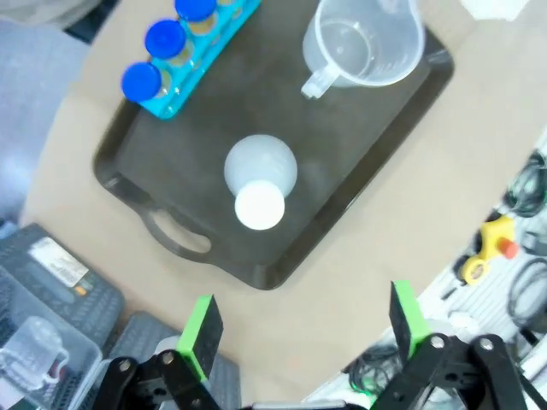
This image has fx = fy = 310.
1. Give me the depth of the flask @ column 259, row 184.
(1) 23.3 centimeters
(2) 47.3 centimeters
1
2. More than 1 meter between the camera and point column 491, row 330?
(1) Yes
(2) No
2
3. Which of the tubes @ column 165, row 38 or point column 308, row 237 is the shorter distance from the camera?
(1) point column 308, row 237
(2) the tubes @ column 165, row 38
2
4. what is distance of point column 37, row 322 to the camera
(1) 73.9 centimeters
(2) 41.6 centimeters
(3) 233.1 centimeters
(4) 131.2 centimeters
2
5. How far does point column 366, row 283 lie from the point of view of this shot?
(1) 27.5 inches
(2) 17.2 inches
2
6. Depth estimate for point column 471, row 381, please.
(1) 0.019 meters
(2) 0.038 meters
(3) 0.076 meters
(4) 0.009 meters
3
